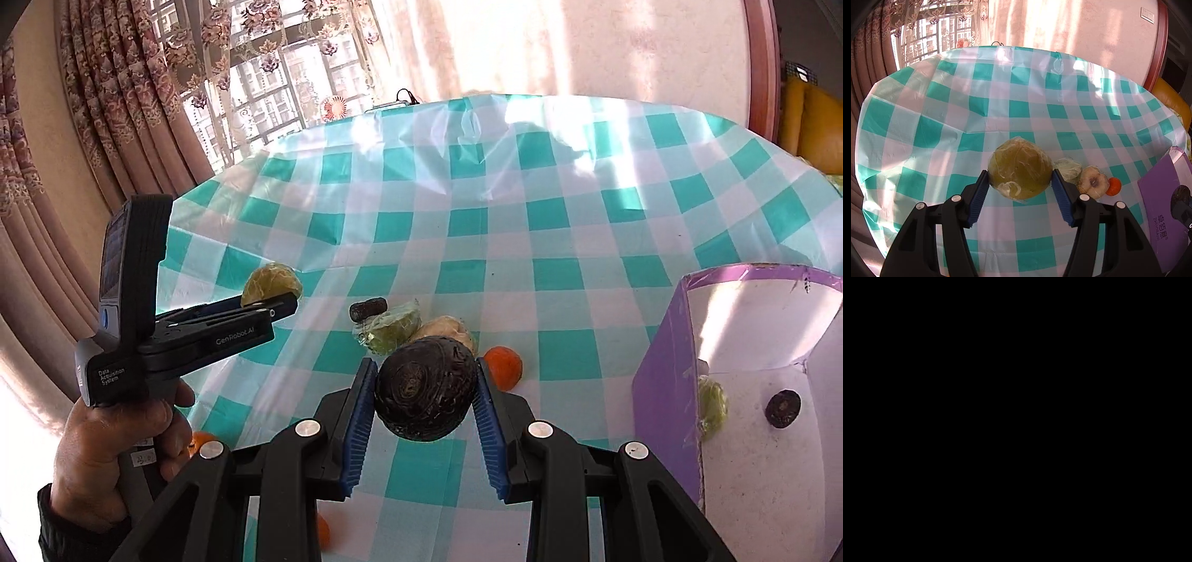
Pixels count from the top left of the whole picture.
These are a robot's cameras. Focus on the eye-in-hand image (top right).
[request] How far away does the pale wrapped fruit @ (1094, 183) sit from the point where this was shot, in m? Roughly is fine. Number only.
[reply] 0.19
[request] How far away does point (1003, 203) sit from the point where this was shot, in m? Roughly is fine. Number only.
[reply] 0.19
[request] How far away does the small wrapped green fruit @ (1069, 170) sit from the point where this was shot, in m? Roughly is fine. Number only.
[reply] 0.20
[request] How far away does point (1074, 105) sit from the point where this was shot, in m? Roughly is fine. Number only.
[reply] 0.39
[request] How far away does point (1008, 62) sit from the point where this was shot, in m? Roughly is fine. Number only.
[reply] 0.34
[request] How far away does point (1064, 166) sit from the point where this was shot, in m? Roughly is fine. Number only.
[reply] 0.21
